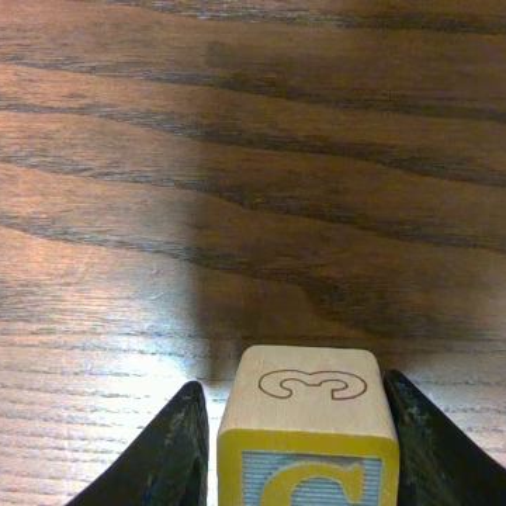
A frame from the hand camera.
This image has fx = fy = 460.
### Vertically, in the gripper's view, how far is the wooden block at [308, 412] from the jaws' center line? Give it in millimetres. Format: JSON Count down as positive.
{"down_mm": -14}

### By how much, and which way, is the wooden block at [308, 412] off to the side of the gripper? Give it in millimetres. Format: JSON Use signs: + is left.
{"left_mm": -5}

### what depth is the wooden block at [308, 412] at
Give it in millimetres. Format: JSON
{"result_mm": 77}

